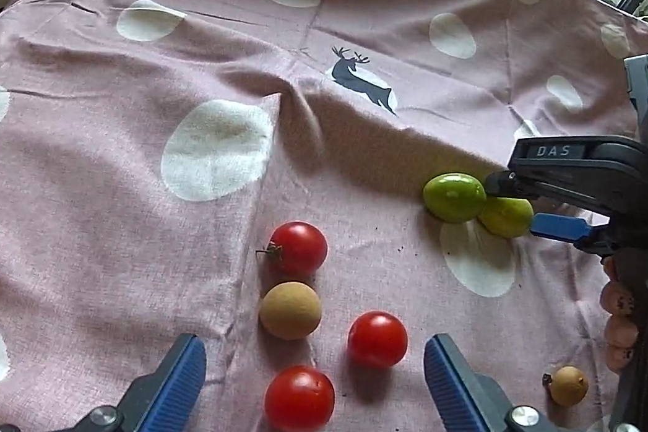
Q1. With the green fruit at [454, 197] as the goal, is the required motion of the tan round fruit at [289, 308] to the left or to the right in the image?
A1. Right.

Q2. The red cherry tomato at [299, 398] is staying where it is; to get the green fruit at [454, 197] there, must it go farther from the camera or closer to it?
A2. Closer.

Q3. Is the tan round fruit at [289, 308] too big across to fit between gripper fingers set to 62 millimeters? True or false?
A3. False.

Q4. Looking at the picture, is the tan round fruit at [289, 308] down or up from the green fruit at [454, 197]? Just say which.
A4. Down.

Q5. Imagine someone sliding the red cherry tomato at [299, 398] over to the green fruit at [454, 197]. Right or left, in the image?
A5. Right.

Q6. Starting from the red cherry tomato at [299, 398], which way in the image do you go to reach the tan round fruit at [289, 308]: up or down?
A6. Up.

